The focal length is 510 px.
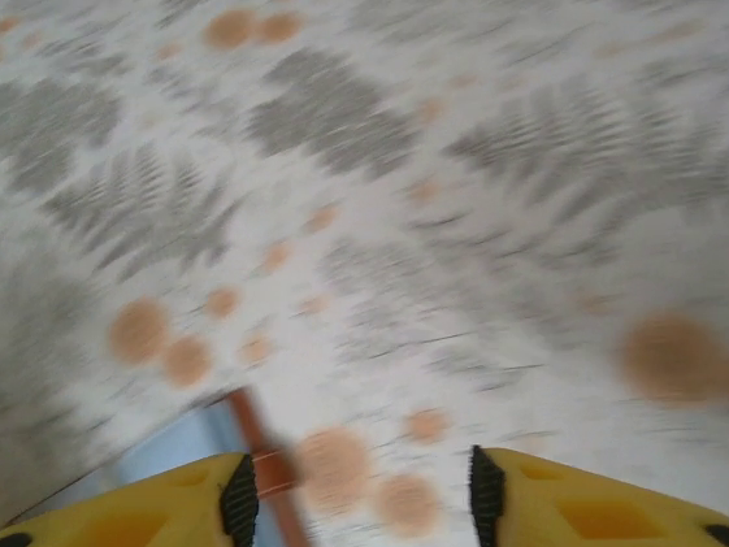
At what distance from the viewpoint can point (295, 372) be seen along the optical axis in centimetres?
27.7

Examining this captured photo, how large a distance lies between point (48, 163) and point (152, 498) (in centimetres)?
39.0

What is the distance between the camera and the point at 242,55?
1.229ft

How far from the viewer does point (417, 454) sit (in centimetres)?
24.9

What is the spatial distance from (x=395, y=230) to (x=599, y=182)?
0.115 m

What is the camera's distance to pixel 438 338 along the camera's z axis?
267 mm

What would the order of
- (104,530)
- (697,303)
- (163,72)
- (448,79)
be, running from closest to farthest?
(104,530), (697,303), (448,79), (163,72)

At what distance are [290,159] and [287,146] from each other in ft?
0.035

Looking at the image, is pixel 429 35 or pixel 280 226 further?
pixel 429 35

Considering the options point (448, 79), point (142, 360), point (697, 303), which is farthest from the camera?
point (448, 79)

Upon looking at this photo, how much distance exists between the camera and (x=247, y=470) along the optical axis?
8.8 cm

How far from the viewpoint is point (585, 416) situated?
239 mm

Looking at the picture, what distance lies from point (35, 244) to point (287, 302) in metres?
0.200

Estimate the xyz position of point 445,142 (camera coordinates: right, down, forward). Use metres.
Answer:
(0.049, -0.080, 0.310)

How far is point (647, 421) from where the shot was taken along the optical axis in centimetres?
23.3

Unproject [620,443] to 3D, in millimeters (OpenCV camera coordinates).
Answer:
(118, 78, 232)

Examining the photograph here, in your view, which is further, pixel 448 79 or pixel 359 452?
pixel 448 79

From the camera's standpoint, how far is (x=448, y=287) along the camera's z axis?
0.907 ft

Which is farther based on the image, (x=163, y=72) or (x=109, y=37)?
(x=109, y=37)

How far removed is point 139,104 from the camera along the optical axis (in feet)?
1.243

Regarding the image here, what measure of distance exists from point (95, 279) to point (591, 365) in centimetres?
30.2

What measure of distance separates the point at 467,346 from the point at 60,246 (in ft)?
0.926

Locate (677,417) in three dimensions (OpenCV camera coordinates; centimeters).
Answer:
(14.3, 6.6, 23.1)
